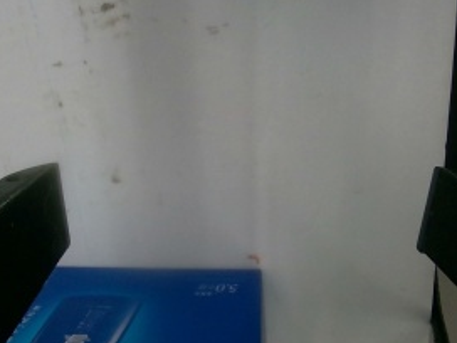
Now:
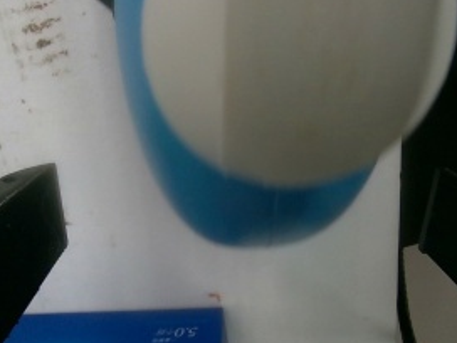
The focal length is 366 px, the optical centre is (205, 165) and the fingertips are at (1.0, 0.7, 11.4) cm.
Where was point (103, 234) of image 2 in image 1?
[151, 192]
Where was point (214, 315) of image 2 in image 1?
[253, 275]
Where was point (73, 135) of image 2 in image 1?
[128, 95]
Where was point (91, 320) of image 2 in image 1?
[134, 273]
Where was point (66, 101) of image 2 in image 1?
[124, 63]
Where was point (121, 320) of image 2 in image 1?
[163, 275]
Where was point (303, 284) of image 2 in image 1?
[340, 253]
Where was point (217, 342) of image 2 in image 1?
[256, 302]
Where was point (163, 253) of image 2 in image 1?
[207, 213]
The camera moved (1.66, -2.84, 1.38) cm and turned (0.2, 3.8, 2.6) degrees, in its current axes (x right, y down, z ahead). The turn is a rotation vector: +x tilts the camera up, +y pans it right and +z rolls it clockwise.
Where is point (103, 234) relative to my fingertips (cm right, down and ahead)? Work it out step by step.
Match in image 1: (151, 192)
Lens distortion: small
With the camera's turn undone = (151, 192) rotated by (-0.2, -3.8, -2.6) degrees = (127, 197)
Shift in y = 197 - 234 = -37 px
Pixels from centre = 197 - 165 = 32 px
Depth = (focal length × move down - pixels from centre × move ahead) / shift = (366 × (-2.84) - 32 × 1.38) / (-37) = (-1039.44 - 44.16) / (-37) = -1083.6 / (-37) = 29.3 cm
Right of the camera = (x - centre x) × depth / focal length = (103 - 205) × 29.3 / 366 = -8.2 cm
Down from the camera = (y - centre y) × depth / focal length = (234 - 165) × 29.3 / 366 = 5.5 cm
Offset = (right, down, depth) - fingertips = (-8.2, 5.5, 29.3) - (1.0, 0.7, 11.4) = (-9.2, 4.8, 17.9) cm
Would the fingertips close on that exact spot? no
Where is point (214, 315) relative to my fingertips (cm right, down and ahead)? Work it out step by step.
Match in image 1: (253, 275)
Lens distortion: small
With the camera's turn undone = (253, 275) rotated by (-0.2, -3.8, -2.6) degrees = (233, 274)
Shift in y = 274 - 315 = -41 px
Pixels from centre = 274 - 165 = 109 px
Depth = (focal length × move down - pixels from centre × move ahead) / shift = (366 × (-2.84) - 109 × 1.38) / (-41) = (-1039.44 - 150.42) / (-41) = -1189.86 / (-41) = 29.0 cm
Right of the camera = (x - centre x) × depth / focal length = (214 - 205) × 29.0 / 366 = 0.7 cm
Down from the camera = (y - centre y) × depth / focal length = (315 - 165) × 29.0 / 366 = 11.9 cm
Offset = (right, down, depth) - fingertips = (0.7, 11.9, 29.0) - (1.0, 0.7, 11.4) = (-0.3, 11.2, 17.6) cm
Would the fingertips close on that exact spot? no
